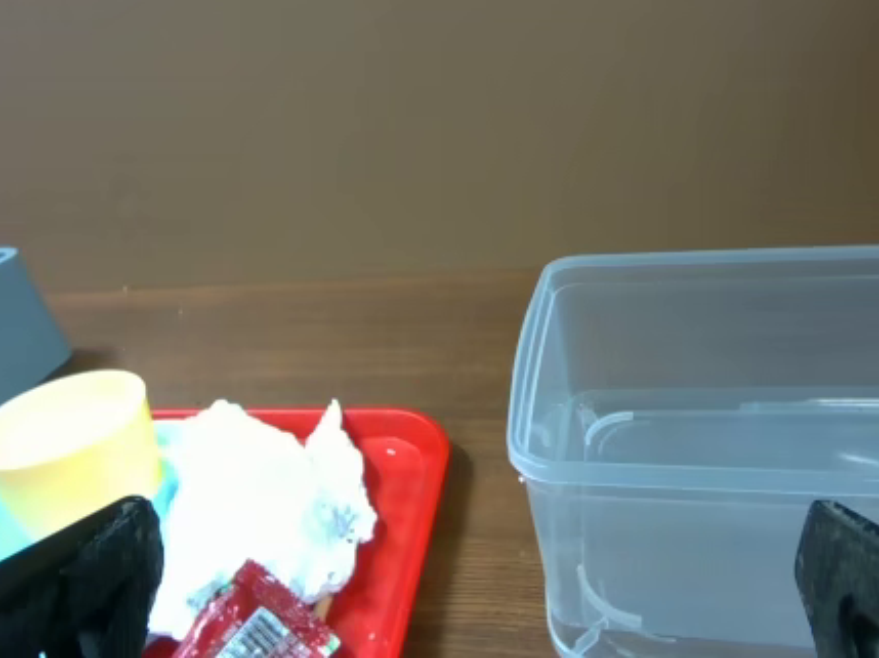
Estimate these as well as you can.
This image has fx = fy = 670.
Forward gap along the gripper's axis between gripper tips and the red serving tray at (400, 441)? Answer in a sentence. Moving straight along its axis, the tool tip reaches the level of the red serving tray at (400, 441) after 26.1 centimeters.
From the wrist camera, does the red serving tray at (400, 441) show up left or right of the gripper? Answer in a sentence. In this image, the red serving tray at (400, 441) sits on the gripper's left.
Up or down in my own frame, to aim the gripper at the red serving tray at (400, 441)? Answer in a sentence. To aim directly at the red serving tray at (400, 441), the end effector must shift, in its own frame, down.
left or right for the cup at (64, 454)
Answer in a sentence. Relative to my fingers, the cup at (64, 454) is on my left.
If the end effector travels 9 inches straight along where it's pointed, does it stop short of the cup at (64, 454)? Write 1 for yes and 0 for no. 0
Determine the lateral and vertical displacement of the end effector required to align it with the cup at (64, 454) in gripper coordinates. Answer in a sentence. To center the cup at (64, 454) on the tool axis, the gripper moves 18.1 centimeters left and 11.4 centimeters down.
